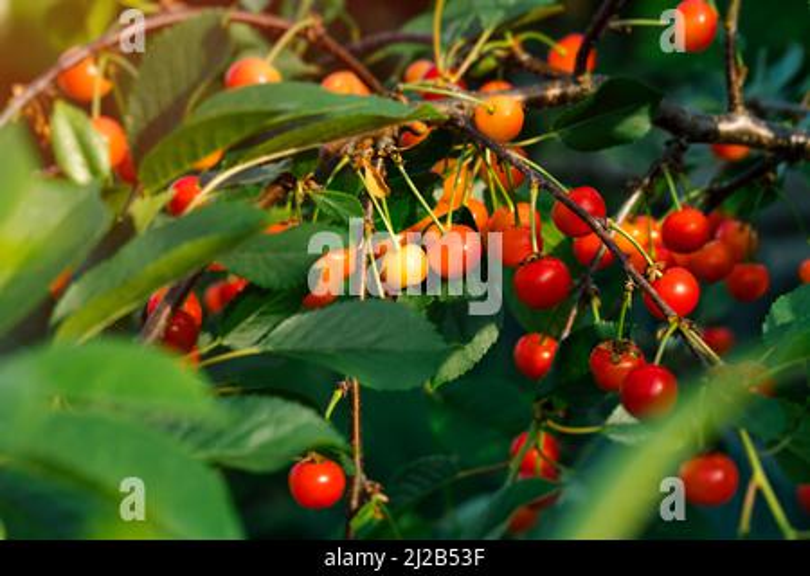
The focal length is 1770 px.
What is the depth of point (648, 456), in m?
0.316
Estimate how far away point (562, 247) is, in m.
0.673
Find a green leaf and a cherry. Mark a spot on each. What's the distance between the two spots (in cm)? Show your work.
Green leaf: pixel (274, 123), depth ≈ 46.4 cm
Cherry: pixel (710, 479), depth ≈ 57.2 cm
Difference in the image plane ≈ 17.0 cm
Depth difference = 57.2 − 46.4 = 10.8 cm
Distance = √(difference in the image plane² + depth difference²) = √(17.0² + 10.8²) = 20.1 cm
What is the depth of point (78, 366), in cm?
35.0
